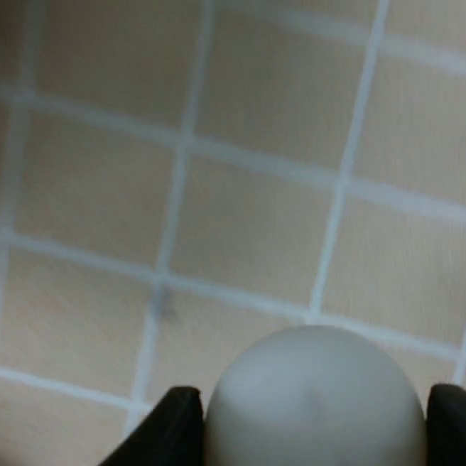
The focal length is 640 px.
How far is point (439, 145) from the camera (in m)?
0.196
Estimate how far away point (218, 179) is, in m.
0.199
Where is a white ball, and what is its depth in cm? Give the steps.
Position in the image: (314, 420)
Opposite edges: (206, 419), (423, 419)
Span in pixels = 423 - 206 = 217 px
Actual span ≈ 3.7 cm
Distance from the camera = focal length × actual span / span in pixels = 640 × 3.7 / 217 = 10.9 cm
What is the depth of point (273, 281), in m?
0.203
